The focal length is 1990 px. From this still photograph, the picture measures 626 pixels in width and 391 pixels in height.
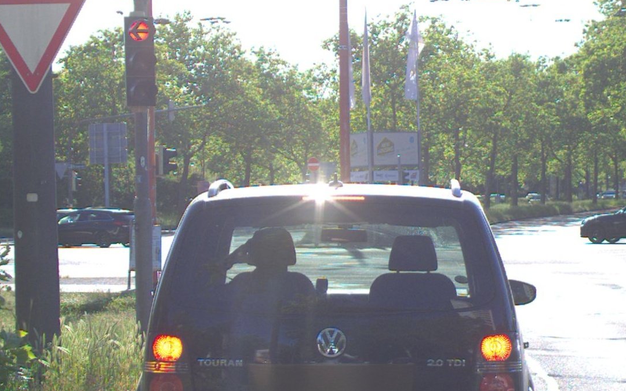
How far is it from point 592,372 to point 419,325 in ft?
35.3

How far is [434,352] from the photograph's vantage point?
7.90 meters

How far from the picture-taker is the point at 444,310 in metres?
7.99

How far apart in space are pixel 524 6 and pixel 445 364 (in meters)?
31.3

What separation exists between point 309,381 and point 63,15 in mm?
7160

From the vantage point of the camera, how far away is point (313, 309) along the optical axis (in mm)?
9708

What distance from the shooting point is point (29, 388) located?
1205 centimetres

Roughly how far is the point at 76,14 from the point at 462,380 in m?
7.35

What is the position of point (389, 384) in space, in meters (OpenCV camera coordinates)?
(0.31, 0.77, 8.07)

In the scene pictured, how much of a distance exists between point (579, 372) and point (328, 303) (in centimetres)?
910

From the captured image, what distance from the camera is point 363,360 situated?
795 centimetres

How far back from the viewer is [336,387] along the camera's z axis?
26.2 feet

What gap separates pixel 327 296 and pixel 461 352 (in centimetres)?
190

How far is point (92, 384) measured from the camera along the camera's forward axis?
546 inches

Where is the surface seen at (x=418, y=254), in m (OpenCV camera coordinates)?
(0.43, 0.24, 8.04)

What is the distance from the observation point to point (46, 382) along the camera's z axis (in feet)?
41.3

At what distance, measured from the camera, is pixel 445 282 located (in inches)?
316

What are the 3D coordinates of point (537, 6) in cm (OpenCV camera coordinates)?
(438, -367, 3877)
